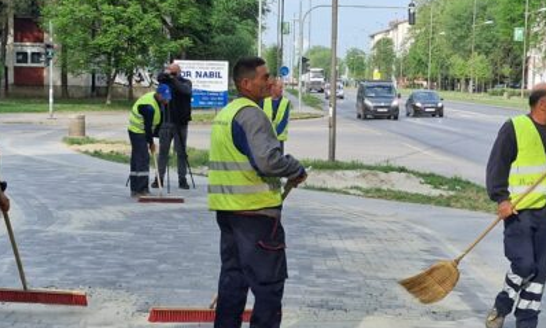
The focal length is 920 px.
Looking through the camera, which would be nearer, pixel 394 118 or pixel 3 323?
pixel 3 323

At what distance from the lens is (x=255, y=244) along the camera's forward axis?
5296mm

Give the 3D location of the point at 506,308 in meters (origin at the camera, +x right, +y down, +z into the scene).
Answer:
(1.67, 1.03, 6.58)

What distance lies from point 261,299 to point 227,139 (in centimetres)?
96

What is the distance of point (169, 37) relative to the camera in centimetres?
5009

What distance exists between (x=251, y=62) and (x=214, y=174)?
2.30 ft

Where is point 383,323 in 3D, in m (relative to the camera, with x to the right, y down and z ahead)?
(0.82, 1.18, 6.80)

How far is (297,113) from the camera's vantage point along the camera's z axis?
48179 mm

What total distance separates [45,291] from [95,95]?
2242 inches

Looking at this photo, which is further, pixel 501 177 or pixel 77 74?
pixel 77 74

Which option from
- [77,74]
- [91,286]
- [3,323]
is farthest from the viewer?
[77,74]

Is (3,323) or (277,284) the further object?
(3,323)

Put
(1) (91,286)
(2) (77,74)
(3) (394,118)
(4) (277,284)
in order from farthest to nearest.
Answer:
(2) (77,74) > (3) (394,118) > (1) (91,286) > (4) (277,284)

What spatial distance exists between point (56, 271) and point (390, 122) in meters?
35.0

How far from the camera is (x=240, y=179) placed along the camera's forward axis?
210 inches

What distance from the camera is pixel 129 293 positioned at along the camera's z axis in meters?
7.46

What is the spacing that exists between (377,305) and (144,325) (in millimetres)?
1958

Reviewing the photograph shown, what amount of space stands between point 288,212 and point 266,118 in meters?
7.56

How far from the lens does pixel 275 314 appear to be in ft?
17.7

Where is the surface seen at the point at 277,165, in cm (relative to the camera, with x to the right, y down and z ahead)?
(3, 1, 520)

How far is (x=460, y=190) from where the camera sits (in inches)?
625

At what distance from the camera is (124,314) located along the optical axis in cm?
677

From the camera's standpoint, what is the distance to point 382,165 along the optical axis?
63.3ft
